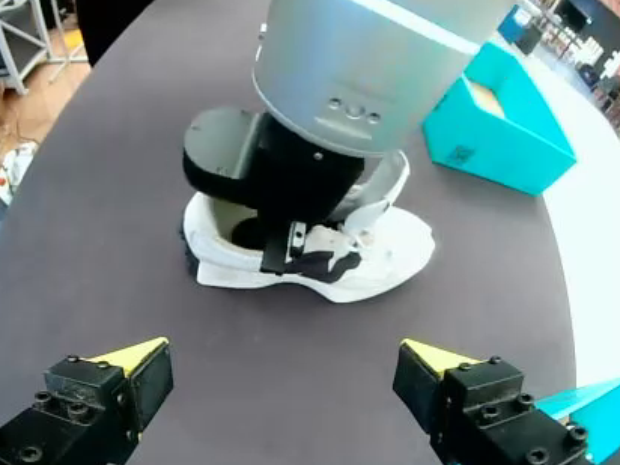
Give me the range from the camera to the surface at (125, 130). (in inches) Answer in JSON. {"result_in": 15.6}
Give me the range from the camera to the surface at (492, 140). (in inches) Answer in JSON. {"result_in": 17.5}
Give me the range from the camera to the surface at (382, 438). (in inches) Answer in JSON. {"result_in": 11.8}
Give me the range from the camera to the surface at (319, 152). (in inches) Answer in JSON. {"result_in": 6.8}
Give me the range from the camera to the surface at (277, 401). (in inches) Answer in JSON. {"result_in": 11.7}
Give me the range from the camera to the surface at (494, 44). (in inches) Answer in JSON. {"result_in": 23.4}
